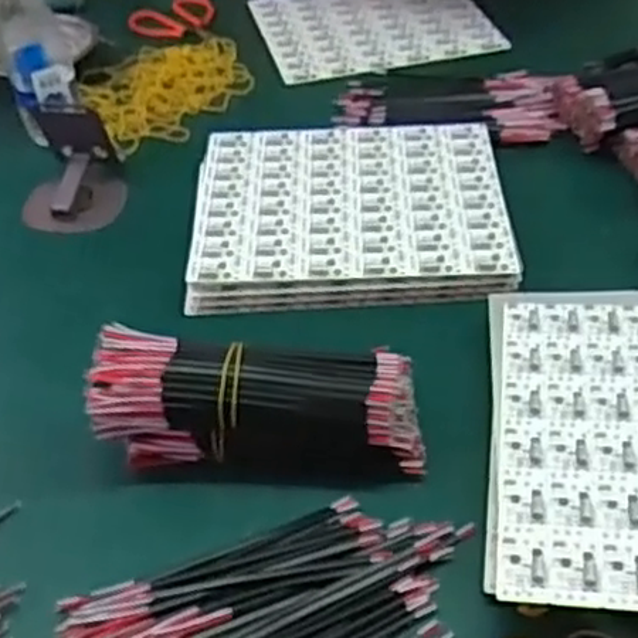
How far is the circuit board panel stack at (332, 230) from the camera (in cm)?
77.0
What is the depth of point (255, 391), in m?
0.539
